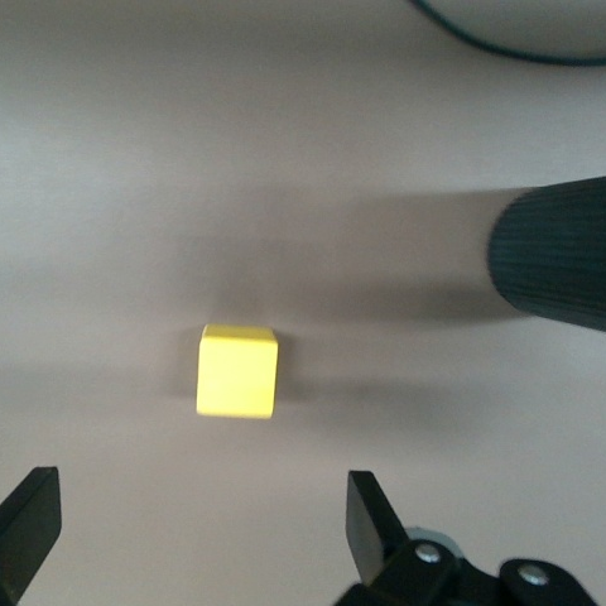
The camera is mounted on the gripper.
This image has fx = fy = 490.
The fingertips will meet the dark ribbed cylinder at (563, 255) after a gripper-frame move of 7.6 inches to the right, 2.9 inches up and 4.6 inches forward.
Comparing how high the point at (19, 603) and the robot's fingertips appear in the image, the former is lower.
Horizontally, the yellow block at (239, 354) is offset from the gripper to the right.
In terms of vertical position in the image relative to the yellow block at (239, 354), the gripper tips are further down.
